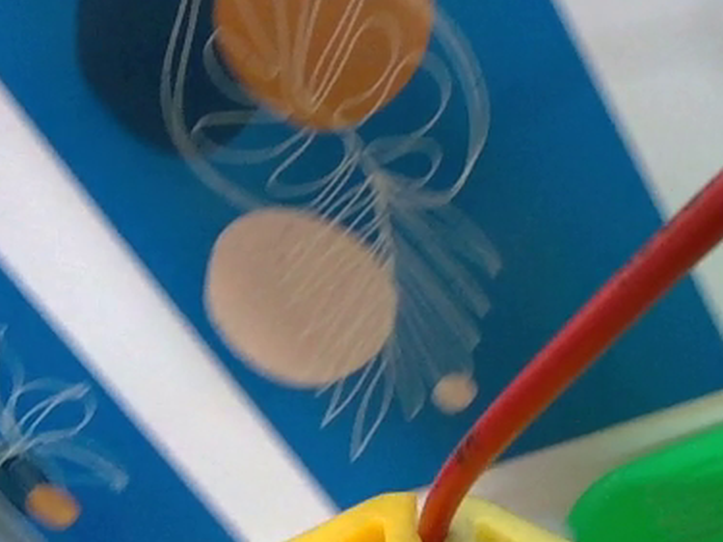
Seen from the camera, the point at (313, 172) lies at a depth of 0.60 m.
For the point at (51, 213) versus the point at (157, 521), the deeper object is the point at (157, 521).
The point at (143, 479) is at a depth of 0.82 m.
